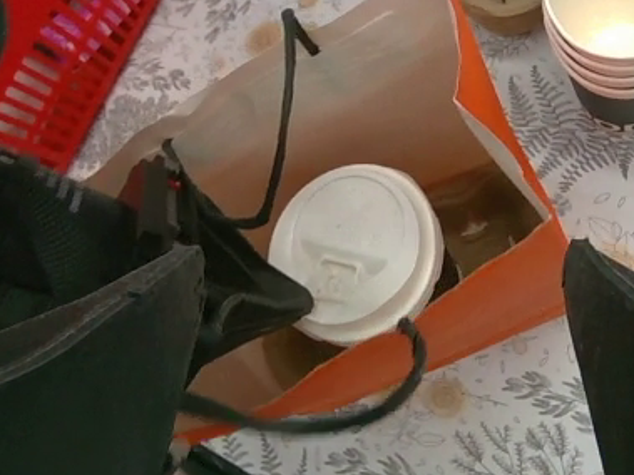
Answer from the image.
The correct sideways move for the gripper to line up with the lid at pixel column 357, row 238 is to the left.
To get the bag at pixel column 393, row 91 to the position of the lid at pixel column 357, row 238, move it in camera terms 2 cm to the left, 7 cm down and 2 cm back.
